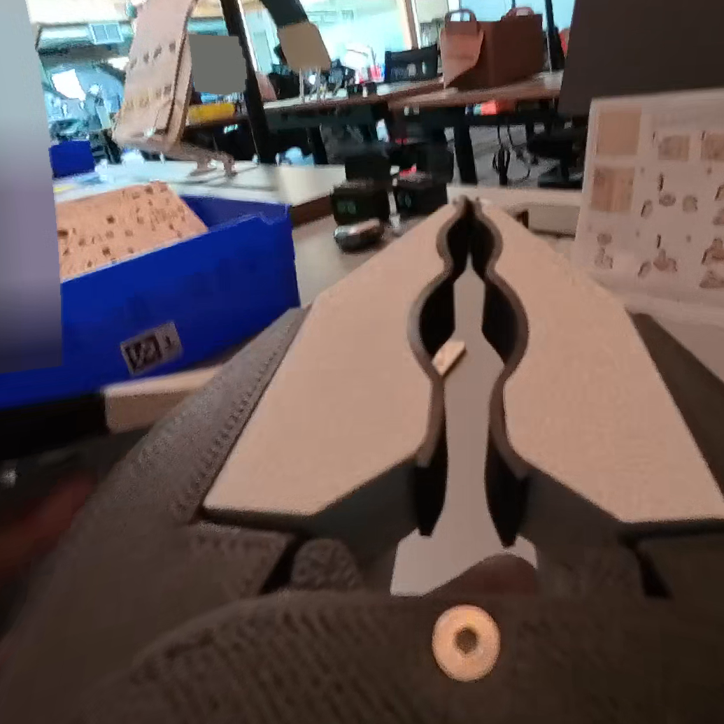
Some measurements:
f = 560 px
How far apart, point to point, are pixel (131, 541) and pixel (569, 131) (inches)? Around 92.7 inches.
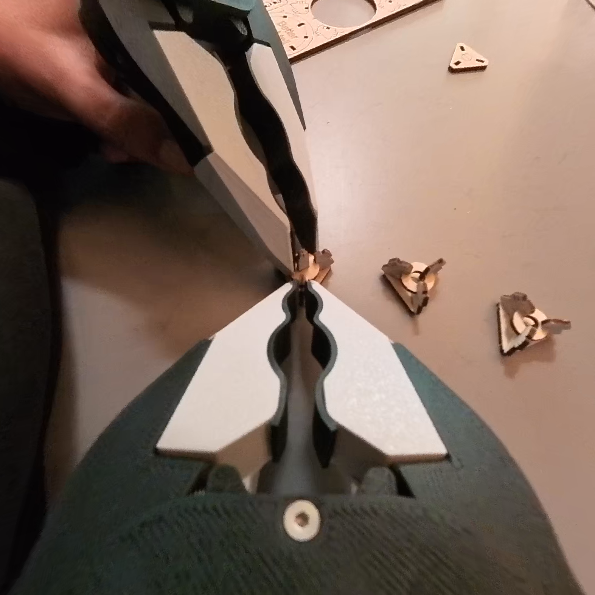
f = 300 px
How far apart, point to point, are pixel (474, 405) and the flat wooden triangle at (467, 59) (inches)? Around 9.8 inches.
